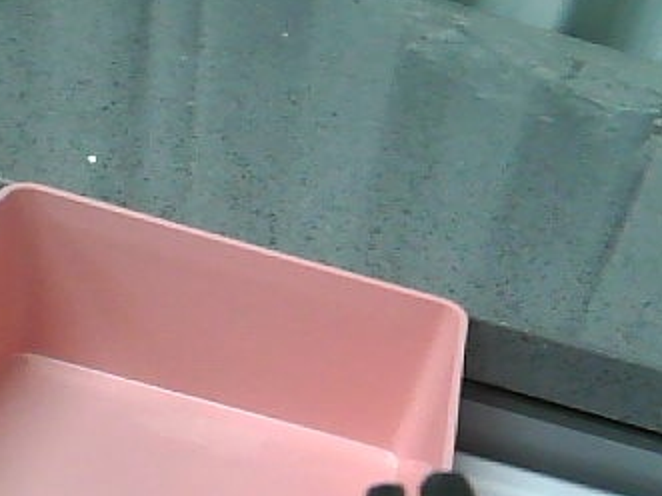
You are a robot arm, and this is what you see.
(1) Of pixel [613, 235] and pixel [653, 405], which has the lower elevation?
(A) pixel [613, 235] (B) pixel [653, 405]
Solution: (B) pixel [653, 405]
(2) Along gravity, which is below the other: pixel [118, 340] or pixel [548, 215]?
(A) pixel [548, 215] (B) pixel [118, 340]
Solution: (B) pixel [118, 340]
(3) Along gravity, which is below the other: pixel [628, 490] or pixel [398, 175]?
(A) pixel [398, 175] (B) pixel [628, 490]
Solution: (B) pixel [628, 490]
